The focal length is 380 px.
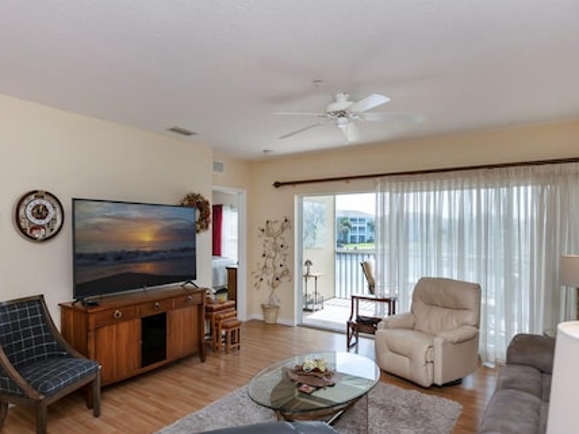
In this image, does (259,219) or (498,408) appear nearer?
(498,408)

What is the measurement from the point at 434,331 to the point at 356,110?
253cm

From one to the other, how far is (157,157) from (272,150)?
1.67 meters

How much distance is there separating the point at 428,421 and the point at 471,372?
1104 mm

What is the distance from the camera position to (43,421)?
89.2 inches

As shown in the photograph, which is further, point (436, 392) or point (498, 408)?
point (436, 392)

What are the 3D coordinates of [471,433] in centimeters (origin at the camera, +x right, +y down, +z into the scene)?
(131, 159, 286)

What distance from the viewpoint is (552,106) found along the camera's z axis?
3.81 metres

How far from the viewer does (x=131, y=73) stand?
8.86ft

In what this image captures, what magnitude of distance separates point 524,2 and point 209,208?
12.1ft

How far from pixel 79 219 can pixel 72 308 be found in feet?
2.65

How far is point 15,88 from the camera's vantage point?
288 cm

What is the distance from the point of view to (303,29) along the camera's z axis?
2217 millimetres

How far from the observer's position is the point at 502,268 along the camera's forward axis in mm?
4512

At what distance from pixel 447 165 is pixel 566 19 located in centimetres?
271

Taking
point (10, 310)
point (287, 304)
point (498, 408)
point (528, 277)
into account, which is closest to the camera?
point (498, 408)

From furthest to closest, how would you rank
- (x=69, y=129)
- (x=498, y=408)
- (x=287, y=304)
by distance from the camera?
(x=287, y=304), (x=69, y=129), (x=498, y=408)

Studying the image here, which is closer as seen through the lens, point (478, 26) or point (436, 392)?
point (478, 26)

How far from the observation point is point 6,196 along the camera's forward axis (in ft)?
9.77

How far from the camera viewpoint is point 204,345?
14.1ft

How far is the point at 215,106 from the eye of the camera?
3432mm

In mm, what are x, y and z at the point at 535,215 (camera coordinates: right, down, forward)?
(2557, 7, 4391)

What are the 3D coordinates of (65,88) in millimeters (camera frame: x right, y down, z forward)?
(-1769, -1007, 2918)
